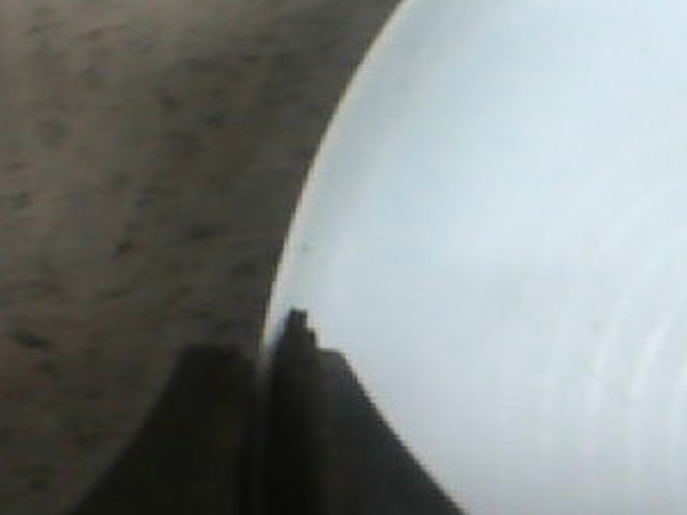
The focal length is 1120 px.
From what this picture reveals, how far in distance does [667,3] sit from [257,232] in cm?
7.9

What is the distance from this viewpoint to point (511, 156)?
0.551 feet

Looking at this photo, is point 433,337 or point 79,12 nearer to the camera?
point 433,337

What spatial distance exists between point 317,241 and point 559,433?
0.046 metres

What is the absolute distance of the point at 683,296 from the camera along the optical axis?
175mm

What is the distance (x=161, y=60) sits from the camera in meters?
0.204

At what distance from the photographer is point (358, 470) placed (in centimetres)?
9.4

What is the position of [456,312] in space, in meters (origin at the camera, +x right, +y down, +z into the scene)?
(0.016, 0.008, 0.163)

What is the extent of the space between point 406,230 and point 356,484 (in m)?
0.074

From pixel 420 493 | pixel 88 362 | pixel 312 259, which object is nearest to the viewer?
pixel 420 493

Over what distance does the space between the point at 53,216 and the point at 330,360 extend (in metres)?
0.092

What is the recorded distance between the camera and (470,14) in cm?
16.6

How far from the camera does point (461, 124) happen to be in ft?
0.542

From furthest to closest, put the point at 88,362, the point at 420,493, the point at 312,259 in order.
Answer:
1. the point at 88,362
2. the point at 312,259
3. the point at 420,493

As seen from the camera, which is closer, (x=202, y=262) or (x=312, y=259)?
(x=312, y=259)

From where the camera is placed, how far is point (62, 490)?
0.186 m

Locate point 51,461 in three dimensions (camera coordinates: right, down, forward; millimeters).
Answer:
(-49, 34, 187)

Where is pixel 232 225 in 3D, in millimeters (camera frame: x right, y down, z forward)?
(-20, -6, 202)

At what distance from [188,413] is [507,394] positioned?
72 millimetres

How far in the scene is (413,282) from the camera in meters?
0.161

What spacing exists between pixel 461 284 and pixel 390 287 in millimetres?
11

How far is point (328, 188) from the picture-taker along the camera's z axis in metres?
0.157

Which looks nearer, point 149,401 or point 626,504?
point 626,504
